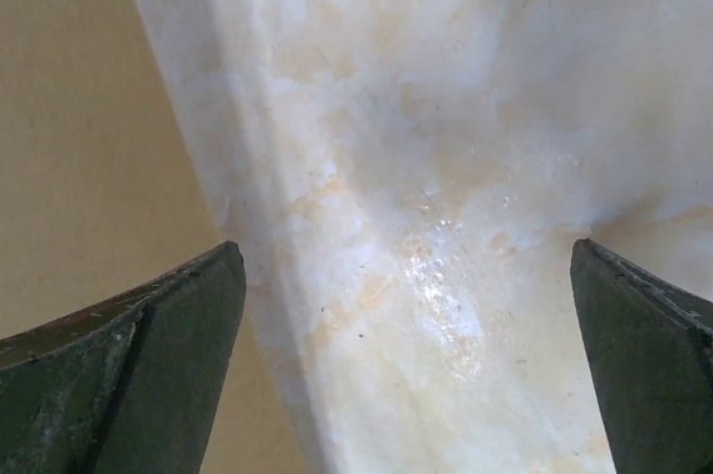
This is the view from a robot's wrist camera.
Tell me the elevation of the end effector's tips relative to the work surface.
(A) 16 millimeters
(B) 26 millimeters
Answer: (B) 26 millimeters
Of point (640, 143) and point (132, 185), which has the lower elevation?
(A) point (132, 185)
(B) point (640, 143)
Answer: (B) point (640, 143)
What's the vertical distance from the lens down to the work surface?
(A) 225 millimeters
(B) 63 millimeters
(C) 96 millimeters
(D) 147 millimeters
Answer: (D) 147 millimeters
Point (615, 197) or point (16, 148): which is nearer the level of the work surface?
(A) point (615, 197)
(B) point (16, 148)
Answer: (A) point (615, 197)
